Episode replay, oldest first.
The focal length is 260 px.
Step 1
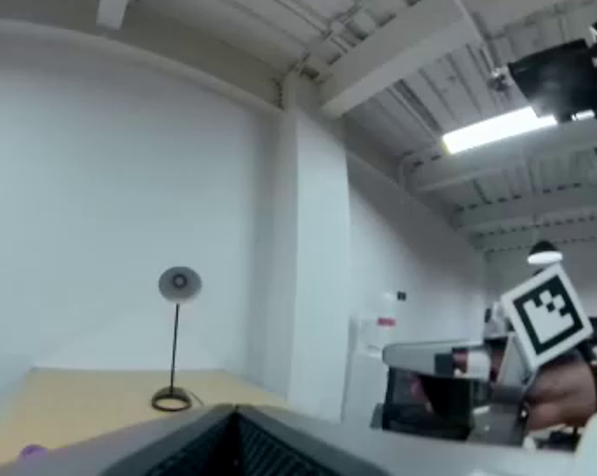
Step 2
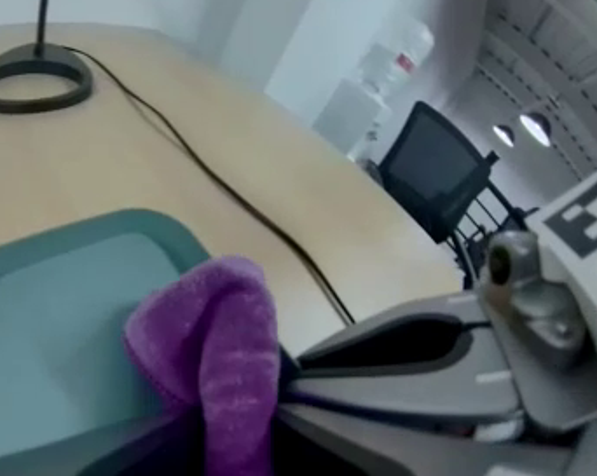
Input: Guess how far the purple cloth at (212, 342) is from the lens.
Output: 0.3 ft
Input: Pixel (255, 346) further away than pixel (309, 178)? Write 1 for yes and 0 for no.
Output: 0
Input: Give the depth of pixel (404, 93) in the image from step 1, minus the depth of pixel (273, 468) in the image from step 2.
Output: 7.1 ft
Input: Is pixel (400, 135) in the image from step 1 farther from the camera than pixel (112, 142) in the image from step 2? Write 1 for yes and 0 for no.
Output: 1
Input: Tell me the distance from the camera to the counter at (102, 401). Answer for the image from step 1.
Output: 1.9 ft
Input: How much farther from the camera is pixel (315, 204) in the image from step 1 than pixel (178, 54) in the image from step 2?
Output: 3.7 ft
